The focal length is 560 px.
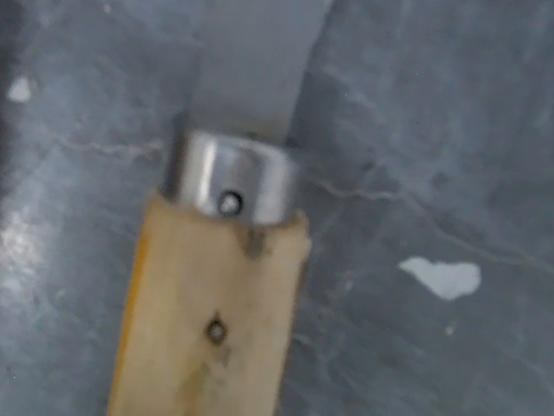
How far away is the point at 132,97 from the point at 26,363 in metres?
0.042

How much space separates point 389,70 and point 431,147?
0.011m

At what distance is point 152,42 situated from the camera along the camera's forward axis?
71 mm

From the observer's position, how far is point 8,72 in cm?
6.9

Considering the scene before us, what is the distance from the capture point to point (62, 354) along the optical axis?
0.267ft

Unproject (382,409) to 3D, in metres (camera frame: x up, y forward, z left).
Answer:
(-0.030, 0.092, -0.016)

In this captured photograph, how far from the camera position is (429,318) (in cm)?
8.8

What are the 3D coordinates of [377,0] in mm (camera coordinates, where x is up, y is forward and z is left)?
(24, 75, -12)

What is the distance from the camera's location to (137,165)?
0.075m

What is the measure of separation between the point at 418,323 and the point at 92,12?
6.2cm

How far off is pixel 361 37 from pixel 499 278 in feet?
0.127

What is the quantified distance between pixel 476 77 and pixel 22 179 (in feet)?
0.203

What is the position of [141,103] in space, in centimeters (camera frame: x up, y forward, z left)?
(1.3, 7.3, 1.9)

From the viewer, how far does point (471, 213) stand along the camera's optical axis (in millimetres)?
84

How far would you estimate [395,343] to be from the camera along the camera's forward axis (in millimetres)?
89

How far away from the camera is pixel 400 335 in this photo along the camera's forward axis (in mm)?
88

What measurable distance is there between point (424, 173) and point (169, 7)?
0.040 m

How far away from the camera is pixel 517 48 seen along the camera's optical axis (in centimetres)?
7.9
